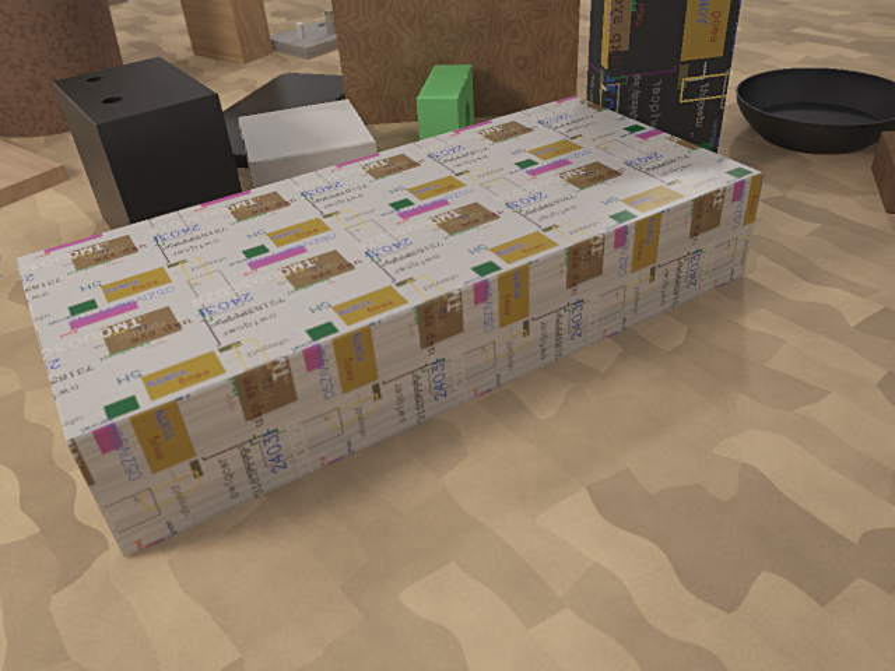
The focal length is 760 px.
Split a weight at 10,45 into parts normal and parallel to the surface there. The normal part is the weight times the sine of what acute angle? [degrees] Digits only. 3
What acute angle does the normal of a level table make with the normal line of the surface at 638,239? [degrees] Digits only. 90
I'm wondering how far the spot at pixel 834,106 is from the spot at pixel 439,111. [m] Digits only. 0.24
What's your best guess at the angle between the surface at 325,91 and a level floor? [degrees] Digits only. 0
